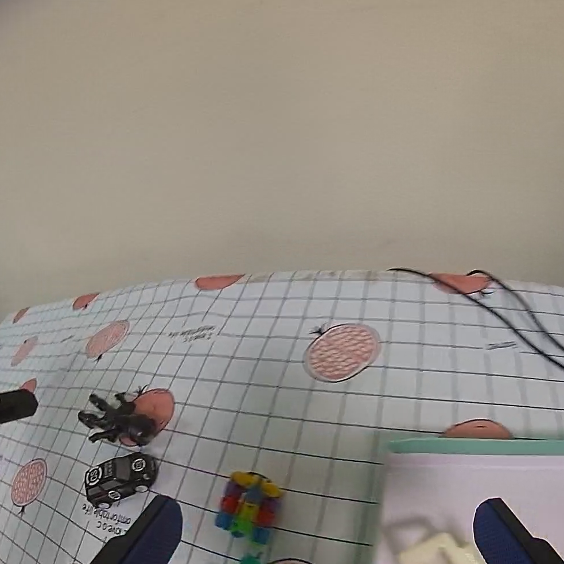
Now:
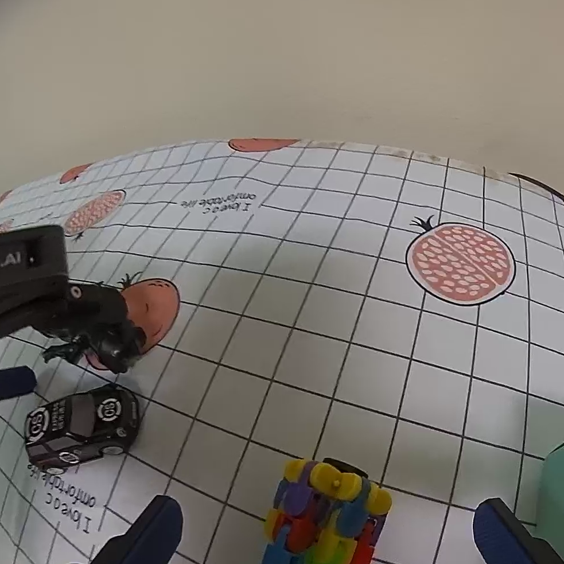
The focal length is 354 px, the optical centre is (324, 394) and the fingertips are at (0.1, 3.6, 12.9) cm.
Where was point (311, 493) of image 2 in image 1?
[234, 484]
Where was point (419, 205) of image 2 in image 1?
[317, 317]
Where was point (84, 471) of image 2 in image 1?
[123, 503]
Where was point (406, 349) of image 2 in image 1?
[301, 415]
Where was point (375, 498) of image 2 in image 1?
[267, 487]
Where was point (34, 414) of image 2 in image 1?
[91, 470]
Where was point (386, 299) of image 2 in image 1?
[291, 387]
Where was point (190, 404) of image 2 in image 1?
[184, 459]
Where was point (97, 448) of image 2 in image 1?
[132, 488]
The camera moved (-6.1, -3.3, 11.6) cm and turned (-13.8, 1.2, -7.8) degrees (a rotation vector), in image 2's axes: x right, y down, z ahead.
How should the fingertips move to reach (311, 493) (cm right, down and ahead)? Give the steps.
Match in image 1: (234, 484)
Lens distortion: small
Without the rotation = (234, 484) rotated by (13.8, -1.2, 7.8) degrees = (223, 384)
Disparity in y = 384 - 493 = -109 px
Pixels from centre = 384 - 394 = -10 px
Depth = (focal length · move down - pixels from centre · move ahead) / disparity = (354 · (-3.3) - (-10) · 11.6) / (-109) = (-1168.2 - (-116)) / (-109) = -1052.2 / (-109) = 9.7 cm
Right of the camera = (x - centre x) · depth / focal length = (311 - 324) · 9.7 / 354 = -0.4 cm
Down from the camera = (y - centre y) · depth / focal length = (493 - 394) · 9.7 / 354 = 2.7 cm
Offset = (right, down, depth) - fingertips = (-0.4, 2.7, 9.7) - (0.1, 3.6, 12.9) = (-0.5, -0.9, -3.2) cm
Would the fingertips close on that exact spot? maybe
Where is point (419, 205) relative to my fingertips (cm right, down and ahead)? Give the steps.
Match in image 1: (317, 317)
Lens distortion: too large to triangulate
Depth by eye ≈ 20.4 cm
Right of the camera ≈ 6.3 cm
Down from the camera ≈ -12.5 cm
Offset = (right, down, depth) - fingertips = (6.3, -12.5, 20.4) - (0.1, 3.6, 12.9) = (6.2, -16.1, 7.5) cm
Would the fingertips close on that exact spot? no
